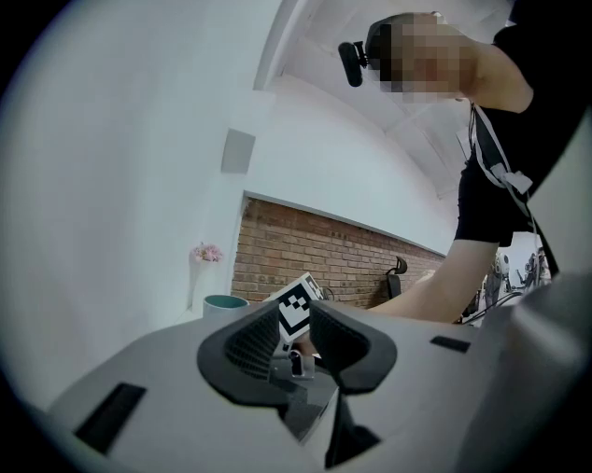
Checking: how far is point x=333, y=276 from my camera right now, in centimeters?
=> 108 centimeters
Quick one: point x=276, y=187 nearer the lens than point x=184, y=220? Write 1 for yes and 0 for no.
=> 0
Could you tell me how far apart point x=333, y=276 and point x=184, y=220 really are, in centimeters?
=> 103 centimeters
Depth estimate for point x=245, y=127, please. (Unit: centimeters)
=> 59 centimeters
Of point x=353, y=280 and point x=215, y=229, which has the smaller depth?
=> point x=215, y=229
Camera-to-point x=313, y=128 range, in centimeters?
=> 105 centimeters
How far apart are point x=313, y=128 and point x=215, y=229 in real space, point to point, in centimeters?
=> 115 centimeters
Could you tell me how far apart point x=245, y=127 and point x=353, y=280 really are, in centimeters?
=> 134 centimeters
